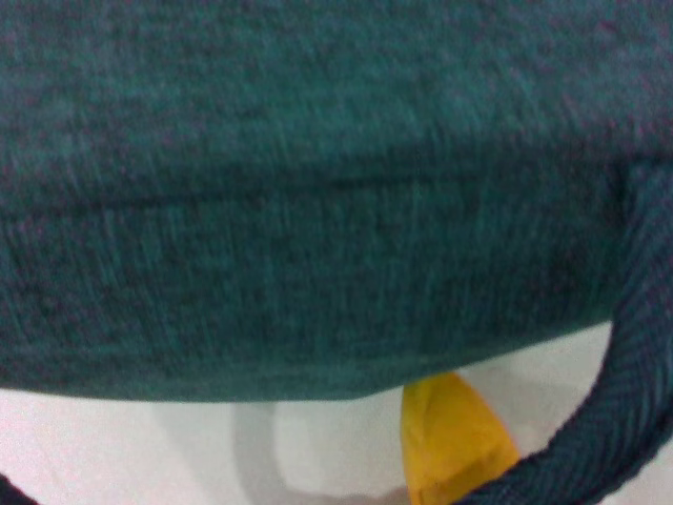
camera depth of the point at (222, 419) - 236 millimeters.
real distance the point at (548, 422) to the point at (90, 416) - 168 millimeters.
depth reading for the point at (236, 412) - 236 millimeters.
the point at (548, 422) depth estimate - 235 millimeters.
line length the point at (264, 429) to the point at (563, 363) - 113 millimeters.
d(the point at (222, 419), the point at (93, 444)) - 46 millimeters.
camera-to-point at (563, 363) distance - 239 millimeters.
